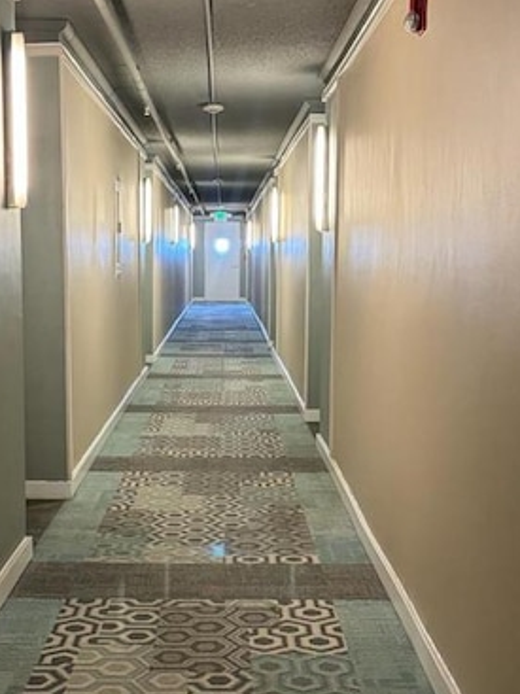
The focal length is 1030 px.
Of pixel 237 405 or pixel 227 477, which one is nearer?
pixel 227 477

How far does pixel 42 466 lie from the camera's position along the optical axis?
227 inches

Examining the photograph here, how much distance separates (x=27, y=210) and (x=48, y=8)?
1.06 metres

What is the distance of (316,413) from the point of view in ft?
27.2

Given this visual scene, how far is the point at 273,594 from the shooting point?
13.6 feet

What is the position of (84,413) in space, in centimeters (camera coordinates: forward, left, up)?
(648, 112, -43)

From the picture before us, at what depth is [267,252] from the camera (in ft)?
50.5

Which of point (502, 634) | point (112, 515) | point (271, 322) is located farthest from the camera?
point (271, 322)

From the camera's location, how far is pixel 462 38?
10.3ft

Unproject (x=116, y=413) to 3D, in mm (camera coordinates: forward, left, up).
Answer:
(8331, 1176, -547)

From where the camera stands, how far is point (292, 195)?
34.8ft

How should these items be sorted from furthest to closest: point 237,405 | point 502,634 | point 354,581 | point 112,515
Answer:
1. point 237,405
2. point 112,515
3. point 354,581
4. point 502,634

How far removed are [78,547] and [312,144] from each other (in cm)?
392

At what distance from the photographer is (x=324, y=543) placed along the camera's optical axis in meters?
4.90

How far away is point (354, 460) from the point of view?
5.49 m

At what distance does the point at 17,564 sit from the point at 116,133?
481 cm

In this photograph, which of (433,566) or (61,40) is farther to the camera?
(61,40)

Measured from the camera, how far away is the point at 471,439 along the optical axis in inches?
116

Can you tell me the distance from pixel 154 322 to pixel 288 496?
7032 millimetres

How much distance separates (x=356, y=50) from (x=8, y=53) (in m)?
2.18

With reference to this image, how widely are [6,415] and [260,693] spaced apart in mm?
1707

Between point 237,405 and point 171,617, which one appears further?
point 237,405

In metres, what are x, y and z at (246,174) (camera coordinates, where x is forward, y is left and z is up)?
(14.94, 0.20, 2.46)
